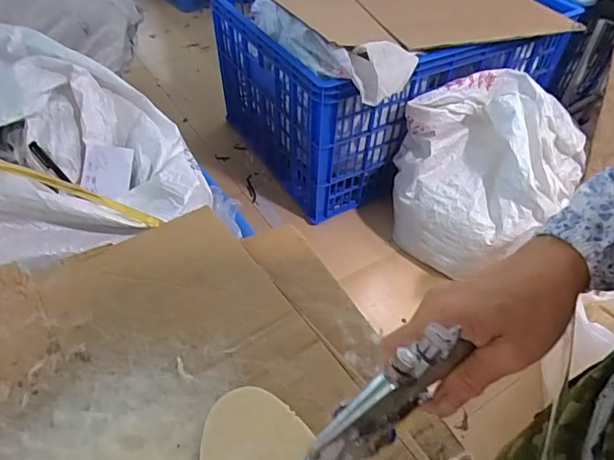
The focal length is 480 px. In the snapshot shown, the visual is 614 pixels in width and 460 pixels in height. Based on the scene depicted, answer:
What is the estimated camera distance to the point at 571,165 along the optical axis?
52.63 inches

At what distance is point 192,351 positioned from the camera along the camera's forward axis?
0.416 meters

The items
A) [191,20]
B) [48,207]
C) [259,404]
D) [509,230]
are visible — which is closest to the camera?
[259,404]

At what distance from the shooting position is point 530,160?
1.219 meters

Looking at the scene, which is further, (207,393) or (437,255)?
(437,255)

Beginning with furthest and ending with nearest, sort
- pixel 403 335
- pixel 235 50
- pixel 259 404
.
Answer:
1. pixel 235 50
2. pixel 259 404
3. pixel 403 335

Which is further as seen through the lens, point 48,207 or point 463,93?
point 463,93

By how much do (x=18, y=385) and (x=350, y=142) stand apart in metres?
1.106

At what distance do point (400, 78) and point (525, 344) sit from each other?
1.036 metres

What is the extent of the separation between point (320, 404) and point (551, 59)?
1.611 meters

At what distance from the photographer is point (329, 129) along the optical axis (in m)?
1.286

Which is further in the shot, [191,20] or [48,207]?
[191,20]

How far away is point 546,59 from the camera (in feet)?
5.188

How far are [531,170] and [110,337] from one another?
1.124m

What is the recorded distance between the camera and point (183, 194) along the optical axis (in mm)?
626

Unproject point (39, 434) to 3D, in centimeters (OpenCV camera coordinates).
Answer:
(-20.4, 15.6, 36.4)

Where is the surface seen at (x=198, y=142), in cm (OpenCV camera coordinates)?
(-40.6, -32.6, 177.7)

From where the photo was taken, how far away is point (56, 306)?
1.454 ft

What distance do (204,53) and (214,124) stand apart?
0.552 m

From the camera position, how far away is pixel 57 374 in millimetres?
397

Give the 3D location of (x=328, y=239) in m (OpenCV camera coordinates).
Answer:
(0.066, 0.028, 1.450)

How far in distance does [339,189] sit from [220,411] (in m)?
1.186

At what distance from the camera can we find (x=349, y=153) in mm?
1402
